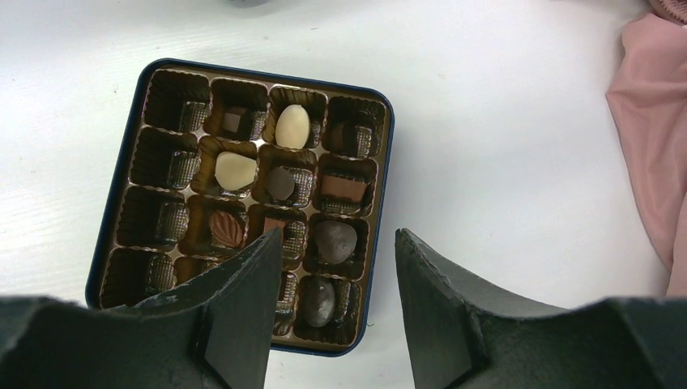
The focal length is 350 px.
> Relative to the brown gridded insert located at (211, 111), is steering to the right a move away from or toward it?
Away from
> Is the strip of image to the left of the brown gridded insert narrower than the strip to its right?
Yes
